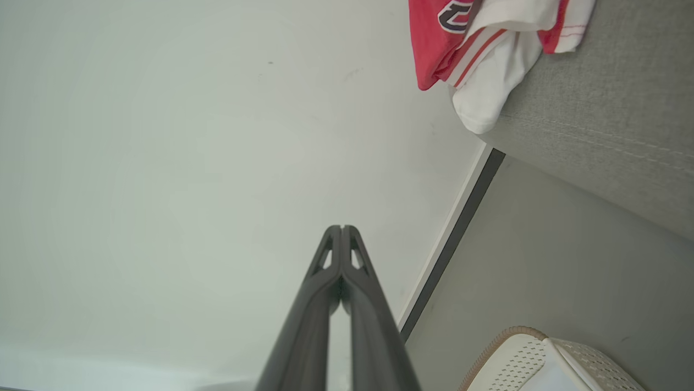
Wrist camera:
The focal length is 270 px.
Give the depth of the point at [325, 146] relative to the camera. A rough figure will do.
Answer:
64 cm
What's the depth of the point at [131, 153] in this frame? A rough figure will do.
Answer:
59 cm
Quick one: depth of the point at [621, 189]? A rough figure will do.
Answer:
18 cm
Checking: how far is the point at [605, 218] from my camera right now? A rough figure will do.
Answer:
44 cm
If I'm looking through this camera, how far away is the point at [277, 91]? A rough figure will do.
Answer:
58 cm
From where this photo was taken, how far away is the point at [554, 277]? A rough figure will do.
Answer:
50 cm
